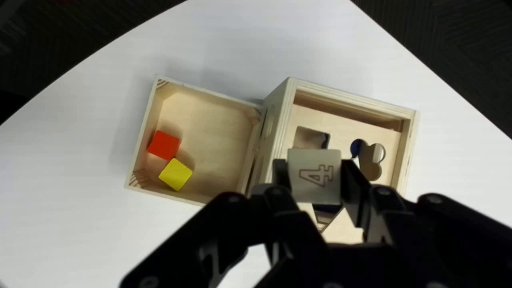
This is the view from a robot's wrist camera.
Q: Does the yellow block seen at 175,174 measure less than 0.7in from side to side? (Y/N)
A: N
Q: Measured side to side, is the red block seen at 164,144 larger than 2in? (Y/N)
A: N
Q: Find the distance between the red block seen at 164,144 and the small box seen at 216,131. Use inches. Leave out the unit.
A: 3
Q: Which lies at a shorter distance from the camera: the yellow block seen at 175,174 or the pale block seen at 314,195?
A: pale block
